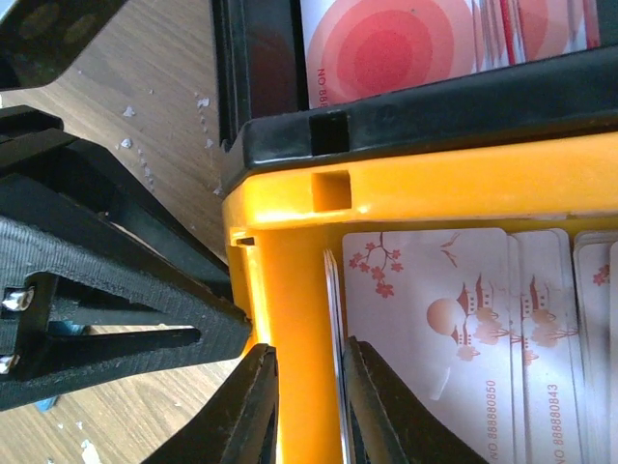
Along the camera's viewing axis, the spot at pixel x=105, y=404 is 0.208 m out.
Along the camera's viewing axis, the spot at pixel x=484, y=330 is 0.108 m out.
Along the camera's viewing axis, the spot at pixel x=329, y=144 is 0.062 m out.
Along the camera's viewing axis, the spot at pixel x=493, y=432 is 0.107 m out.
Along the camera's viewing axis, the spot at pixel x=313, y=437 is 0.113 m out.
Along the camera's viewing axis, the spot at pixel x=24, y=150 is 0.105 m out.
